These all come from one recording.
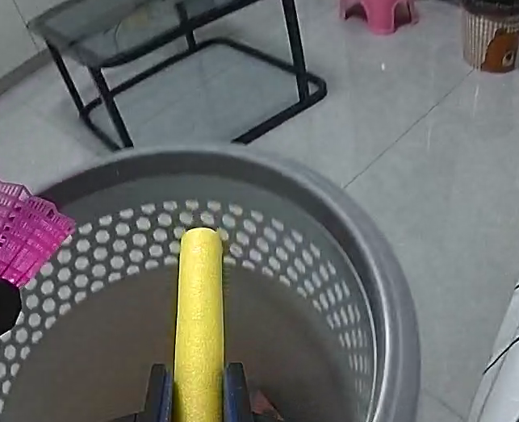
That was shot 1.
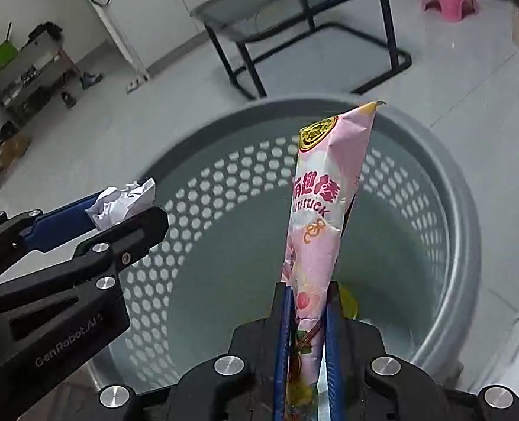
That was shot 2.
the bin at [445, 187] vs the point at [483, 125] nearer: The bin at [445, 187]
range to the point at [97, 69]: 2815 millimeters
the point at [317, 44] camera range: 1703 millimeters
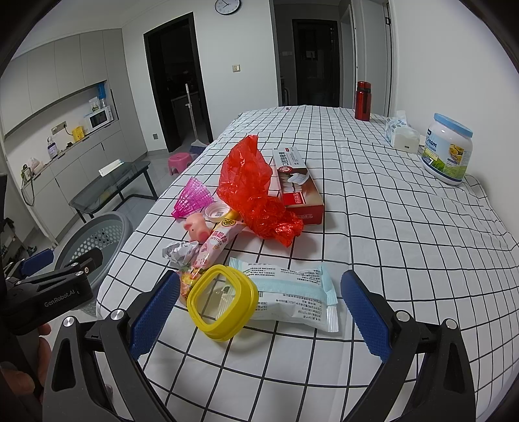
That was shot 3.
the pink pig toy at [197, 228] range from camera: 249 millimeters
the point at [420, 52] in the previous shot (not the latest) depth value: 1413 millimeters
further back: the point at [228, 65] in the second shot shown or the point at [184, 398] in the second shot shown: The point at [228, 65] in the second shot shown
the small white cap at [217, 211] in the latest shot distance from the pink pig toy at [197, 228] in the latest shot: 69 millimeters
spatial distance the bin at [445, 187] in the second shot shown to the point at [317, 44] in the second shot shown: 1751 millimeters
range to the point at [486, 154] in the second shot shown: 994 millimeters
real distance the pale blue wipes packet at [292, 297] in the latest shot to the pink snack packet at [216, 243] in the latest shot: 110 millimeters
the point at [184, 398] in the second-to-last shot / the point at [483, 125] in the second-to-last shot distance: 1313 millimeters
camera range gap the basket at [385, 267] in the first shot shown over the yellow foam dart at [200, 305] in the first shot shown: 65 millimeters
